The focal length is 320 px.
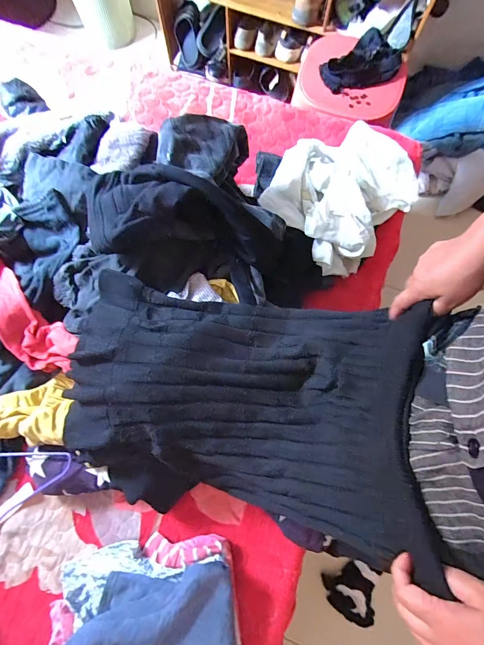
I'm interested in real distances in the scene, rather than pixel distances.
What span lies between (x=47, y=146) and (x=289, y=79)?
1.05m

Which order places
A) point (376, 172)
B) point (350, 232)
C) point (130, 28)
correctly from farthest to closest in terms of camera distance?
point (130, 28)
point (376, 172)
point (350, 232)

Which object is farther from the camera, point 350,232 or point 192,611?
point 350,232

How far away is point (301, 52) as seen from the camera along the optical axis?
4.012ft

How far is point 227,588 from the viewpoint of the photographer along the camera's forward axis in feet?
1.81

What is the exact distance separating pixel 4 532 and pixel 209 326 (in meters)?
0.57

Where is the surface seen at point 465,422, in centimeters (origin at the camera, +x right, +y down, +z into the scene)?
(15.8, 7.1, 23.0)

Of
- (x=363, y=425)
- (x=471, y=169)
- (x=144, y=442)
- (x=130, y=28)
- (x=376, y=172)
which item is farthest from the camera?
(x=130, y=28)

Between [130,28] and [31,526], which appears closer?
[31,526]

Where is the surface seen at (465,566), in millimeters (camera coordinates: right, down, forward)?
(198, 216, 287)

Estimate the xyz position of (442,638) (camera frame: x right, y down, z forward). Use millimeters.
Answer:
(165, 260, 267)

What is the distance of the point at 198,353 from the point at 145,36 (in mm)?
1677

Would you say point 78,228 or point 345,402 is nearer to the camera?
point 345,402

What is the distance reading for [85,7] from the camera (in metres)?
1.32

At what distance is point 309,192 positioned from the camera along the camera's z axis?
0.72m

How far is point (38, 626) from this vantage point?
0.61 meters

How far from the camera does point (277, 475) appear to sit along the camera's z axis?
482mm

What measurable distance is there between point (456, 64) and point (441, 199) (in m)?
0.69

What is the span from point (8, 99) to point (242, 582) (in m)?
1.18

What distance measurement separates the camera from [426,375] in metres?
0.35

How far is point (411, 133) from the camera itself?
4.388 feet

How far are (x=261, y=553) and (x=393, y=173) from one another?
86.9 centimetres

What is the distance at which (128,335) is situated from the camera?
538 millimetres
